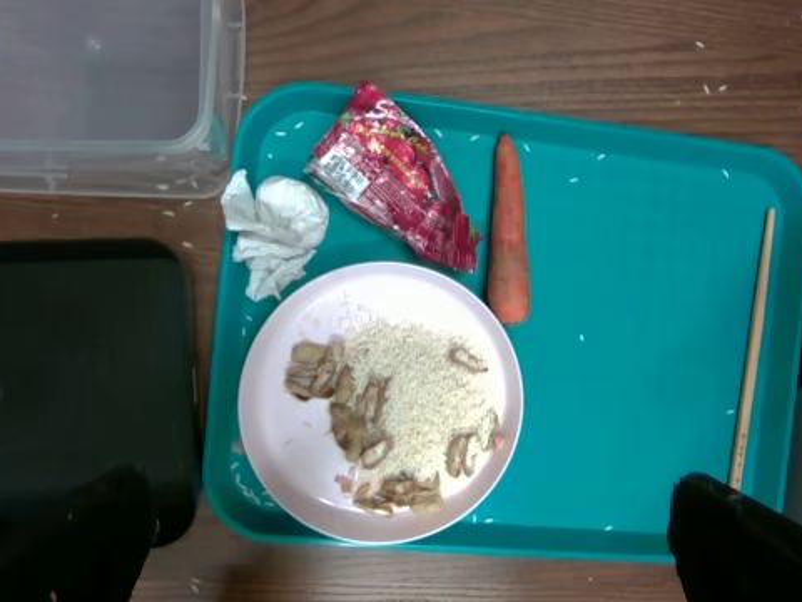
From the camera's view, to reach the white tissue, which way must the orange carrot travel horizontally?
left

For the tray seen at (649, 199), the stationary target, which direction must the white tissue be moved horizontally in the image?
right

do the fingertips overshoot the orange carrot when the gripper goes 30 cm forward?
Yep.

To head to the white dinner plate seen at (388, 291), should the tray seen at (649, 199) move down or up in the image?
down

